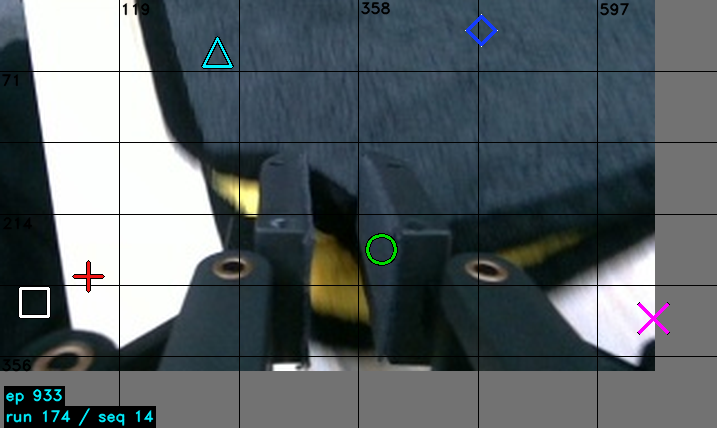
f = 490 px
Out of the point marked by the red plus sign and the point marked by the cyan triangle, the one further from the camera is the point marked by the cyan triangle.
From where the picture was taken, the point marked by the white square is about 8 inches away.
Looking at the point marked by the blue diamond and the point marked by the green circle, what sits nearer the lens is the point marked by the green circle.
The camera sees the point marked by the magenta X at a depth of 5 inches.
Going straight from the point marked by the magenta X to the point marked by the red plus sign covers 5 inches.
